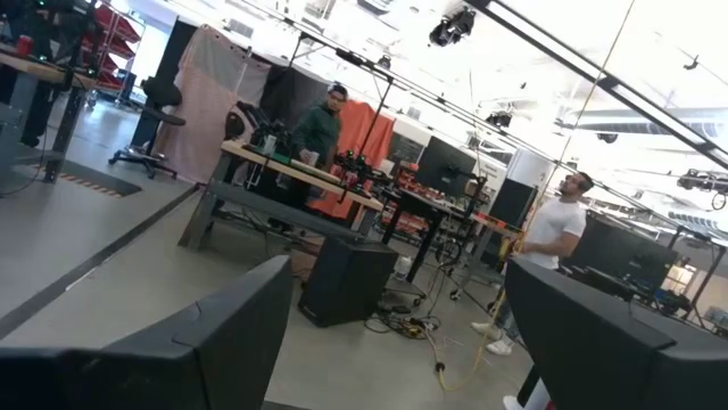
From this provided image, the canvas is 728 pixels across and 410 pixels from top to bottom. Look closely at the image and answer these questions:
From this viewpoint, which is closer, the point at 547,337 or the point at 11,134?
the point at 547,337

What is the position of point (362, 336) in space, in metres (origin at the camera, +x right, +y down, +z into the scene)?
(-0.032, 0.832, 2.397)

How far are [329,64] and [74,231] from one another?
322.8 centimetres

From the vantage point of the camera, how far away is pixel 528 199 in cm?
347.5

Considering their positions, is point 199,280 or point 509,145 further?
point 509,145

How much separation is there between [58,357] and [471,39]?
5387mm

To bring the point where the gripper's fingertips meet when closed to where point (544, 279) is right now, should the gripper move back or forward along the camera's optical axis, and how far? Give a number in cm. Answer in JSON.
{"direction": "back", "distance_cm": 2.1}

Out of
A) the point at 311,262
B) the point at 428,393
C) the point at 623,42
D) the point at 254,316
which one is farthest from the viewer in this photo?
the point at 623,42

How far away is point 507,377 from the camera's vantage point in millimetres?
2675

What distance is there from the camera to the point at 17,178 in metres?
2.57

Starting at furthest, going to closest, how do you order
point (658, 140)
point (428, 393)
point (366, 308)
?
point (658, 140), point (366, 308), point (428, 393)

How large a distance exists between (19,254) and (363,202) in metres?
1.87

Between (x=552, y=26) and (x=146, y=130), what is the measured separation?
15.134ft

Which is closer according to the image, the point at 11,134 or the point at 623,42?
the point at 11,134

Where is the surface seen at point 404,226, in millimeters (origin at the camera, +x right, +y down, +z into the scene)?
(397, 186, 3951)

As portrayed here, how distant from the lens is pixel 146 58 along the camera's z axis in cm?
404.3

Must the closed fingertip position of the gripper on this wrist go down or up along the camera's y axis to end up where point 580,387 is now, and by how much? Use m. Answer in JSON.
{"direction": "down", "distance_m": 0.018}

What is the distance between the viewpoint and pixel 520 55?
15.851 ft

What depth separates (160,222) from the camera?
291.8cm

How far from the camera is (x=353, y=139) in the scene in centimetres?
374.7

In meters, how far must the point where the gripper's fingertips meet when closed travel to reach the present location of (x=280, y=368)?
1.84

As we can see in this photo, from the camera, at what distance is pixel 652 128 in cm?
469.5

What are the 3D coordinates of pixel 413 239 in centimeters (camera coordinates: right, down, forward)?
(51.7, 34.7, 413.3)

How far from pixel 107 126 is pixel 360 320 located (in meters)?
4.15

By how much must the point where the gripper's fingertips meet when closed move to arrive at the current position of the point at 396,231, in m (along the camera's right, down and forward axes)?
(0.313, 0.237, 3.985)

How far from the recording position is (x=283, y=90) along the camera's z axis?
3764 mm

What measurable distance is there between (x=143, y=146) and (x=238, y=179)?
2089 millimetres
